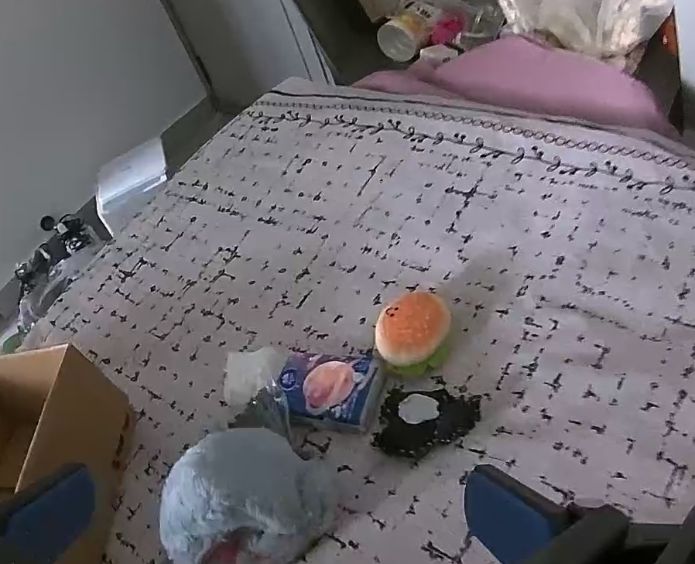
Behind point (x=678, y=292), at a greater camera distance, sits point (x=224, y=17), by 103.6 cm.
The distance from the camera to point (x=437, y=145) is 52.5 cm.
In this photo, of point (x=454, y=303) and point (x=179, y=329), the one closer to the camera is point (x=454, y=303).
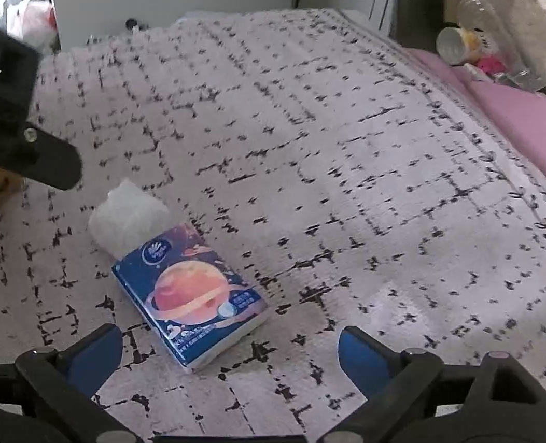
Behind point (x=312, y=66), at a greater camera distance, sits point (x=213, y=4), by 89.2 cm.
The distance from the camera to point (x=476, y=256) is 23.6 cm.
In this photo, of point (x=41, y=243) and point (x=437, y=7), the one closer to the camera is point (x=41, y=243).
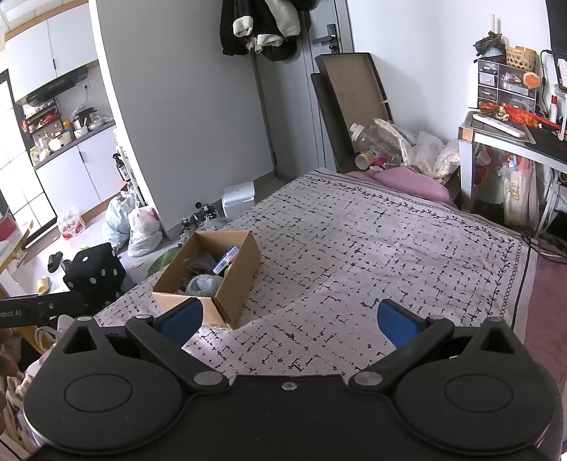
Behind point (x=472, y=59), at a greater camera distance, sits point (x=192, y=156), by 85.4 cm.
The distance from the camera to point (x=72, y=116) is 188.4 cm.
In this photo, of point (x=424, y=229) and point (x=283, y=337), the one closer to the camera is point (x=283, y=337).
